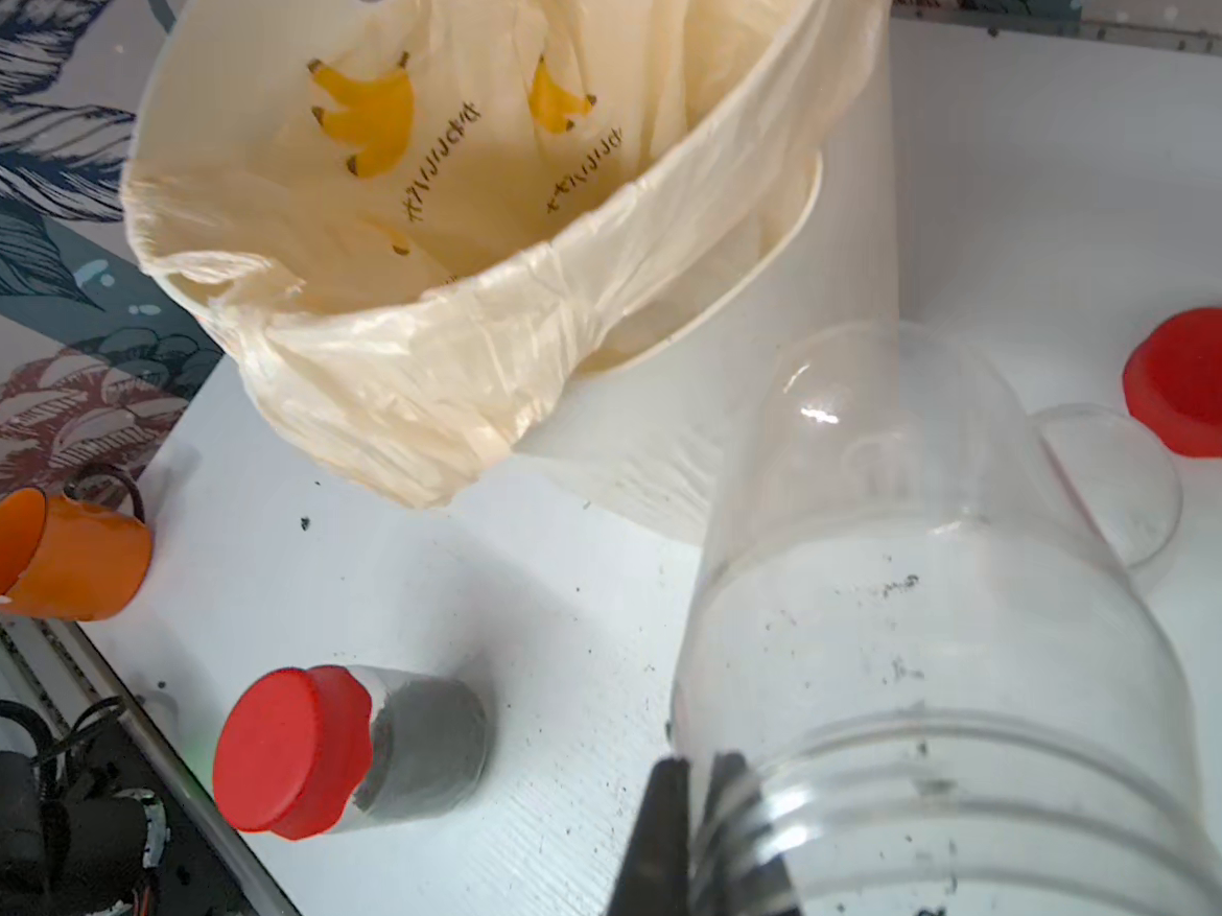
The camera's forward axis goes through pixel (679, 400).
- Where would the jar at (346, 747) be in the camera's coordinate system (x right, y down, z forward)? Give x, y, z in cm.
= (-16.2, 15.4, 32.7)
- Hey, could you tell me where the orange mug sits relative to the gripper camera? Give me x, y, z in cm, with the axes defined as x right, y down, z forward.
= (-47.8, 11.3, 52.9)
